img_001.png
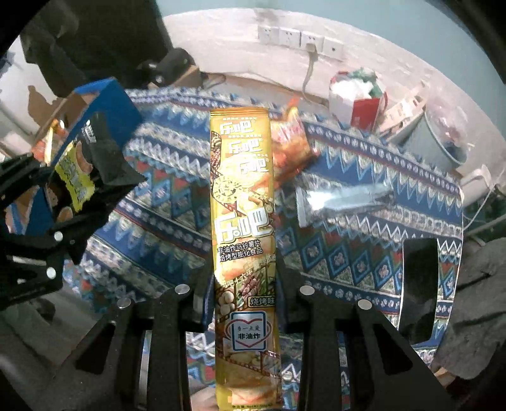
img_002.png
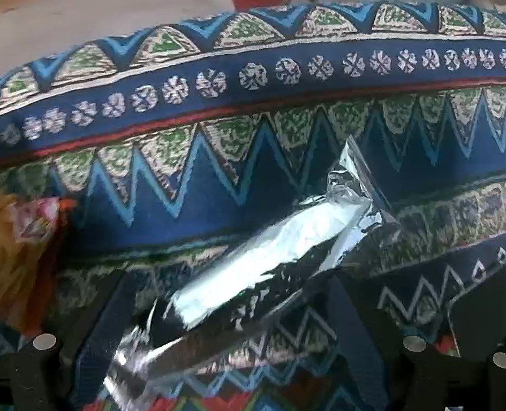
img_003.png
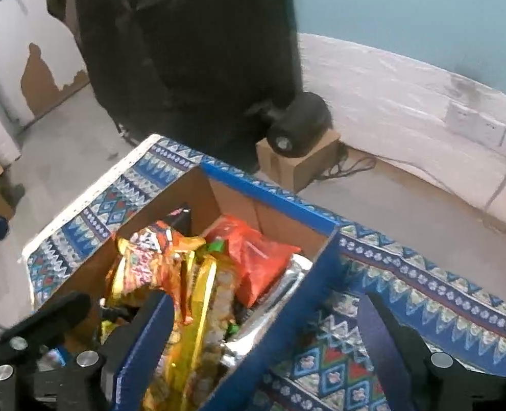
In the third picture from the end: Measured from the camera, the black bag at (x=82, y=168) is 0.106 metres away.
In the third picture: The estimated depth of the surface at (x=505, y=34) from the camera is 0.444 metres.
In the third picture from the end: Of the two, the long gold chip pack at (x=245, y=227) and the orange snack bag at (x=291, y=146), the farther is the orange snack bag.
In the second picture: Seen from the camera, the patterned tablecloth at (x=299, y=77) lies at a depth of 0.124 metres.
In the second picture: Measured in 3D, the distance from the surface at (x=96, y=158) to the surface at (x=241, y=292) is 0.081 metres.
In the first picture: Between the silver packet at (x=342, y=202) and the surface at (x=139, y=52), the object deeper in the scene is the surface at (x=139, y=52).
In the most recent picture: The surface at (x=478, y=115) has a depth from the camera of 0.630 metres.
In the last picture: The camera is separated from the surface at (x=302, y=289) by 0.286 metres.
